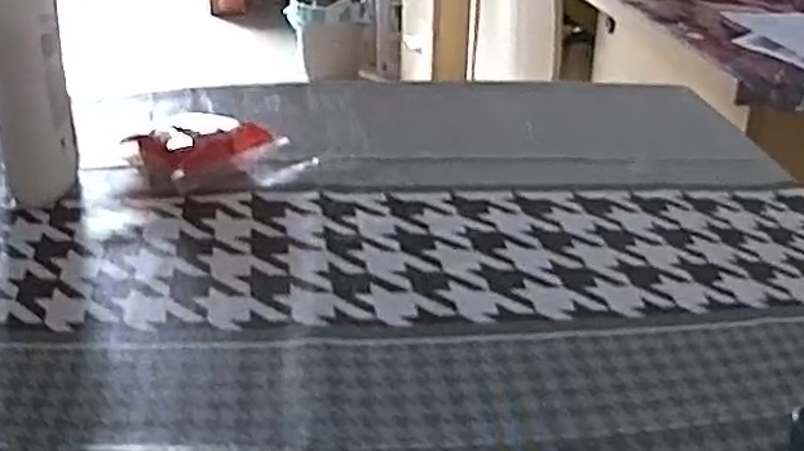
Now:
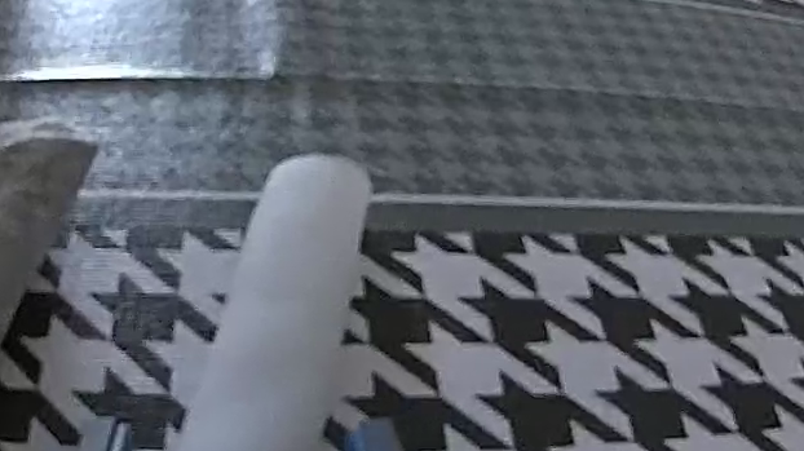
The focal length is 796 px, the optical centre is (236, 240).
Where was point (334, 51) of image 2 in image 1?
[351, 423]
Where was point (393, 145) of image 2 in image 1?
out of view
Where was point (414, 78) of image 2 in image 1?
[413, 444]
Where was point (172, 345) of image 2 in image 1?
out of view
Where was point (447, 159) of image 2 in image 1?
out of view
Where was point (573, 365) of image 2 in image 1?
out of view
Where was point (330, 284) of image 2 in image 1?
out of view
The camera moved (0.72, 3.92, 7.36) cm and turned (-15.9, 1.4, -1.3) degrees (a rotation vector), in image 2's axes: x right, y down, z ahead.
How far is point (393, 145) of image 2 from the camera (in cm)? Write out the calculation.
In image 1: out of view, so can't triangulate
Depth ≈ 18.5 cm
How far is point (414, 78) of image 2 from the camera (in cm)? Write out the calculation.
In image 1: (413, 444)
Lens distortion: too large to triangulate
Depth ≈ 20.4 cm
